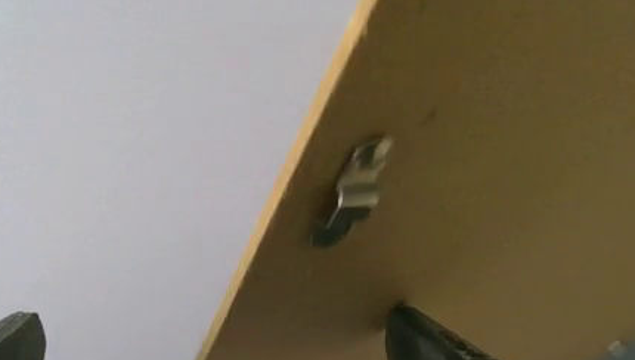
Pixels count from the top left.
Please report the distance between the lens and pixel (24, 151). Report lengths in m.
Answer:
0.588 meters.
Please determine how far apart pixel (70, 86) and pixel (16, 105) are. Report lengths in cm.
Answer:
5.4 centimeters.
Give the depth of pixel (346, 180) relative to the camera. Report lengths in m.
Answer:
0.107 meters.
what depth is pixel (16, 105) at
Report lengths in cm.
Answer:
58.4 centimeters.
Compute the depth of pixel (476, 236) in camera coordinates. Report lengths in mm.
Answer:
146 millimeters.
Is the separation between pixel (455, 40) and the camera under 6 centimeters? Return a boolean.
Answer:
False
